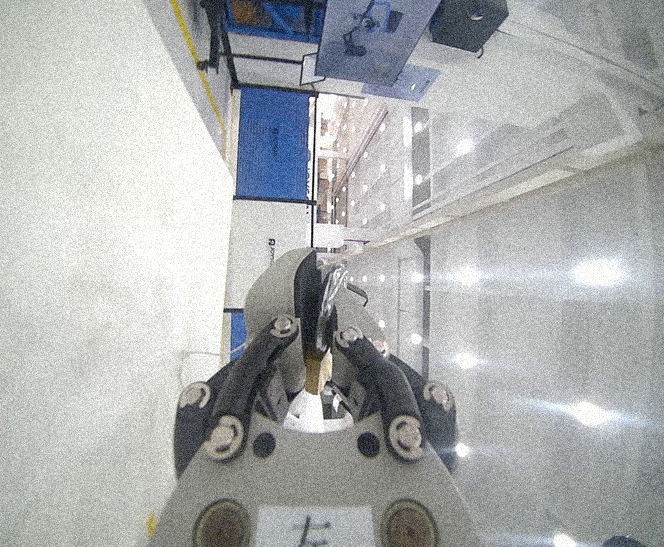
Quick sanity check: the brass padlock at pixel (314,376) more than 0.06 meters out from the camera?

Yes

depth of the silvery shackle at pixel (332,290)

~0.11 meters

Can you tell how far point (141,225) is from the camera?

~0.26 meters

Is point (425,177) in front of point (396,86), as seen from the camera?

No

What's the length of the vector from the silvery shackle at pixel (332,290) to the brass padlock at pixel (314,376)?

~0.04 meters

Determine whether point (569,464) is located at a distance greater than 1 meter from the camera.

Yes

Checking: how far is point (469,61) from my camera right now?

~2.63 meters

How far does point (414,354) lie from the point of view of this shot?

~4.98 meters

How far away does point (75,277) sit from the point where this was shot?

~0.17 meters

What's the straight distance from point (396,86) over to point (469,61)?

~0.83 meters

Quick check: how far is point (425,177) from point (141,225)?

~5.26 meters

